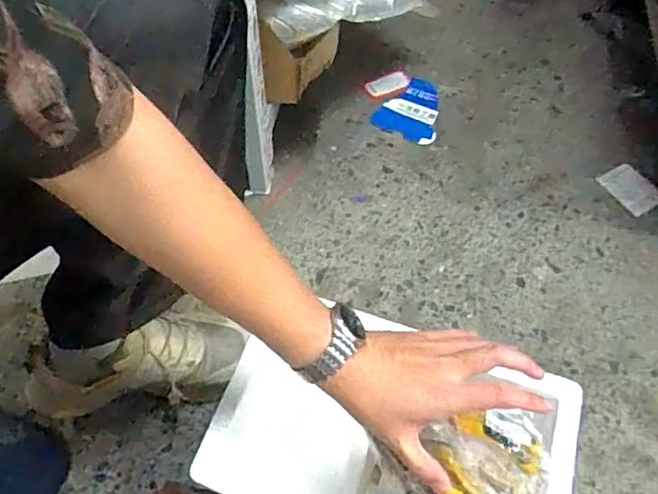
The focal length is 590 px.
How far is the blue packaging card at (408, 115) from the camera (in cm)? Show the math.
Endpoints: (371, 114), (438, 114)
Actual size ~ 11.6 cm
Size in pixels = 438 - 371 = 67 px
Depth = focal length * actual size / size in pixels = 590 * 11.6 / 67 = 102.1 cm
